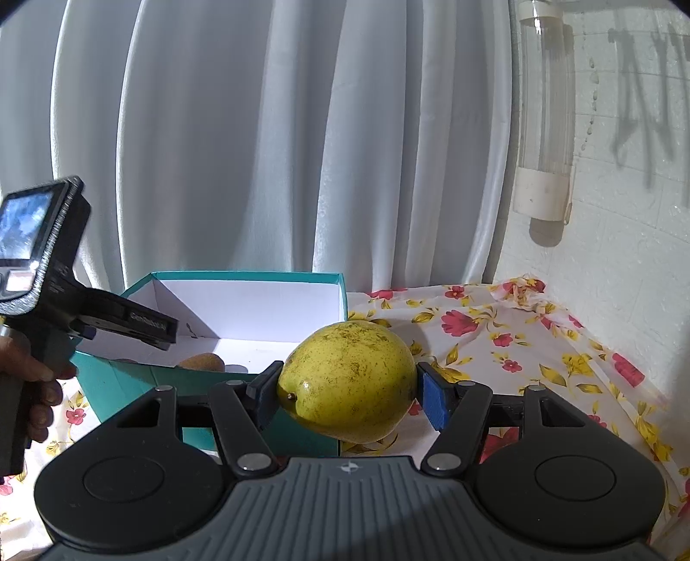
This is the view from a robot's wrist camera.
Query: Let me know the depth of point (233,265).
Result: Roughly 0.535 m.
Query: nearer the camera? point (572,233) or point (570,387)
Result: Point (570,387) is closest.
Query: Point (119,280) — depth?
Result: Estimated at 0.460 m.
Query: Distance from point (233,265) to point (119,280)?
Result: About 0.216 m.
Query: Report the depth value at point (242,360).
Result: Looks like 0.409 m.
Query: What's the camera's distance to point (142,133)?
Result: About 0.361 m.
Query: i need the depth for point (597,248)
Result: Looks like 0.410 m.
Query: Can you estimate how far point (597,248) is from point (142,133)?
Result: Roughly 0.732 m.
